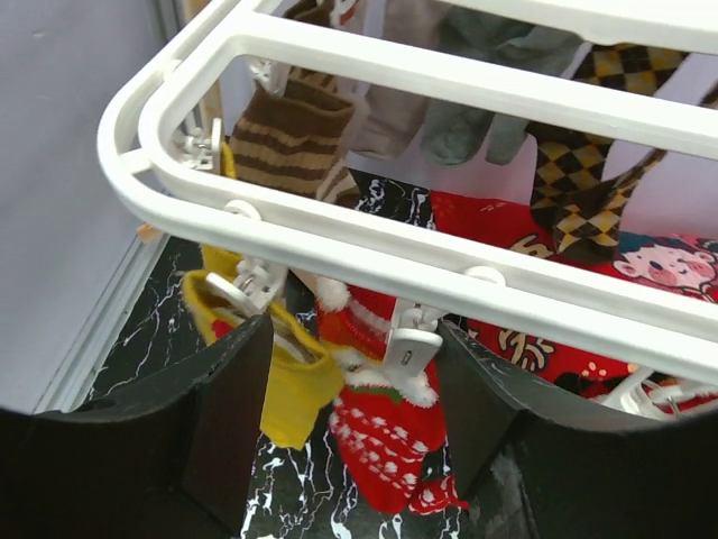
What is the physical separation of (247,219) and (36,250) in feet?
1.453

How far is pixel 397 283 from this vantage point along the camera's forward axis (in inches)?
4.76

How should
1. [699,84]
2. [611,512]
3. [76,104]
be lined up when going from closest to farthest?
[611,512] → [76,104] → [699,84]

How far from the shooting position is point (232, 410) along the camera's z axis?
4.00 inches

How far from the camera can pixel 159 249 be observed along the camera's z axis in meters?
0.606

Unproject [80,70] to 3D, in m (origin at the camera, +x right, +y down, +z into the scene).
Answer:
(-0.288, -0.209, 0.444)

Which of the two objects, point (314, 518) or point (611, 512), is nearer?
point (611, 512)

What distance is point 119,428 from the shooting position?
2.12 inches

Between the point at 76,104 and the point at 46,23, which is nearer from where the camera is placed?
the point at 46,23

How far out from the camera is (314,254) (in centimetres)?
12.2

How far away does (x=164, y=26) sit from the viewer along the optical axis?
55.3 centimetres

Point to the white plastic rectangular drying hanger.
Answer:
(450, 75)

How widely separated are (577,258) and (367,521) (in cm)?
38.6

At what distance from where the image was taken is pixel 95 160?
506mm

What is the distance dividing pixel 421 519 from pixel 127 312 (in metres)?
0.434

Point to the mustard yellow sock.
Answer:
[293, 381]

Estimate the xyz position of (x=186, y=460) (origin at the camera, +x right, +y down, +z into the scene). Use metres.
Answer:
(-0.030, 0.032, 0.075)

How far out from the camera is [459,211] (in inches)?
27.90

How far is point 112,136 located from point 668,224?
804 millimetres
